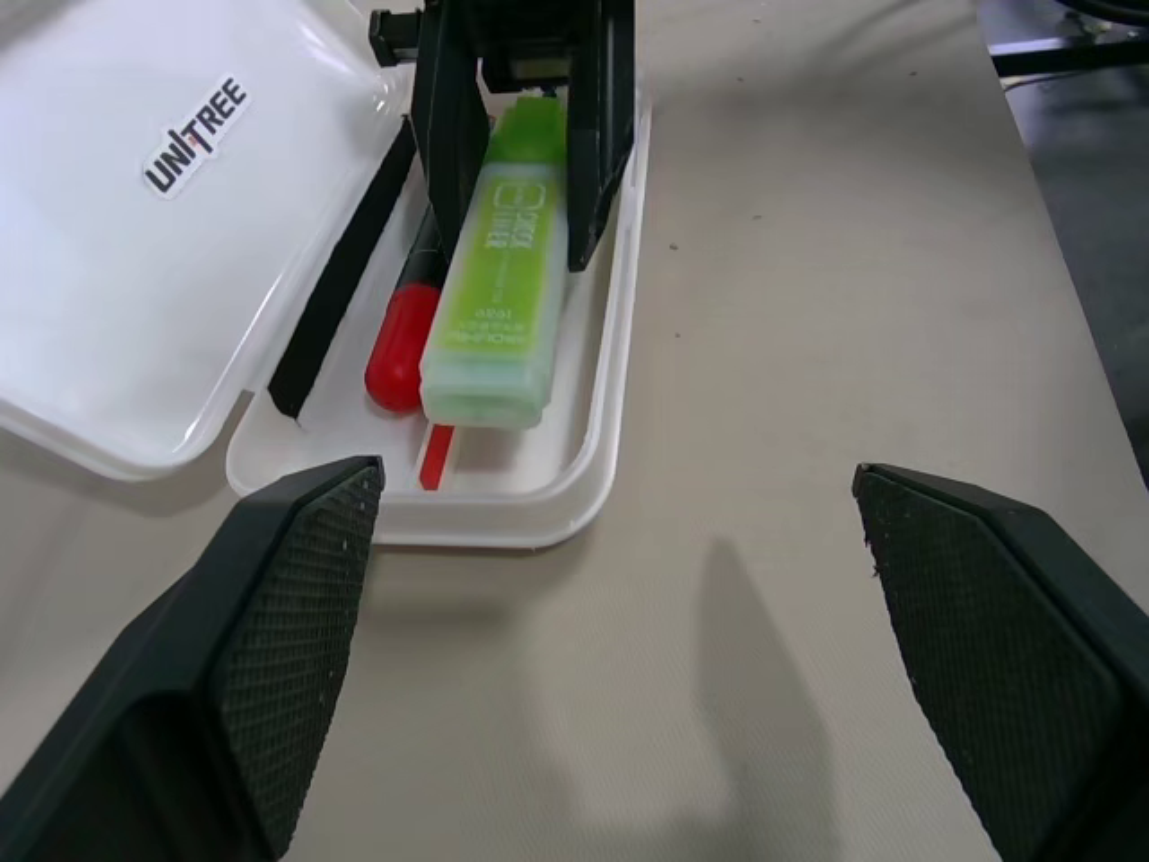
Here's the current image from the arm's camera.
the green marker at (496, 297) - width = 25 millimetres
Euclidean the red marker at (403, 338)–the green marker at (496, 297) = 33 millimetres
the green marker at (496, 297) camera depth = 149 millimetres
